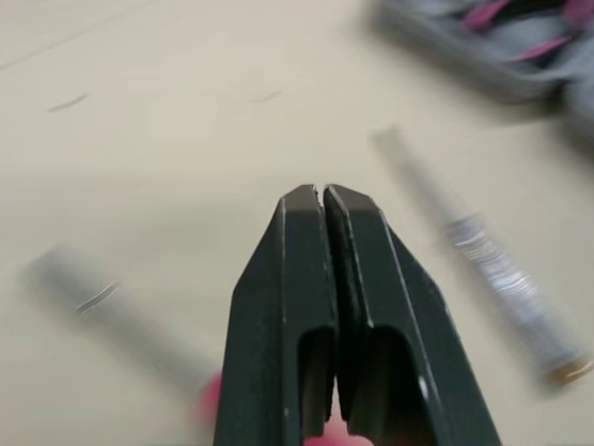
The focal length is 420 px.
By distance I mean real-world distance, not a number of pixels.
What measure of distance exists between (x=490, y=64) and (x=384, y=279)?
21.6cm

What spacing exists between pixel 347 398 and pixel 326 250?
24 mm

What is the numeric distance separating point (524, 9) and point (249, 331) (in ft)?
0.92

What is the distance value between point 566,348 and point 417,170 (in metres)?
0.10

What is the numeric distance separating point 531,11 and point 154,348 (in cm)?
28.2

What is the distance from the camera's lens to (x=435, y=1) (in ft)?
0.91

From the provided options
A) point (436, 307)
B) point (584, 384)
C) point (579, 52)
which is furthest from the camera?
point (579, 52)

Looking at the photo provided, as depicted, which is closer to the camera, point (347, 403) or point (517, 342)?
point (347, 403)

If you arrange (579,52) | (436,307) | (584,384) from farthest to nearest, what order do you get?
(579,52)
(584,384)
(436,307)

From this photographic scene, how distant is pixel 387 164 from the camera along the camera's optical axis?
20.8 cm

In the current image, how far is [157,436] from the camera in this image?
141 millimetres

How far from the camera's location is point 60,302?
168mm

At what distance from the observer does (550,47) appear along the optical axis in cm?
23.3

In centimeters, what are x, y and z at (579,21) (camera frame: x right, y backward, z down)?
(16.8, -24.5, -12.0)

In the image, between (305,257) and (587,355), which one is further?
(587,355)

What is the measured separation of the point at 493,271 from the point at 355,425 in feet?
0.42

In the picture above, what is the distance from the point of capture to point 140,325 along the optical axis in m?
0.16

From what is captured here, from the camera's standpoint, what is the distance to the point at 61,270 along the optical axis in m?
0.18

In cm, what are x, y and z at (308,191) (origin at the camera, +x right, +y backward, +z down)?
(0.2, -8.3, -0.6)

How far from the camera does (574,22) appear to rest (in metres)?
0.24

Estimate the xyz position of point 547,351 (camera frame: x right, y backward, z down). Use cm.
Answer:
(9.4, -15.6, 4.8)

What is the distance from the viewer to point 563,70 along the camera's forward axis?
0.717 feet
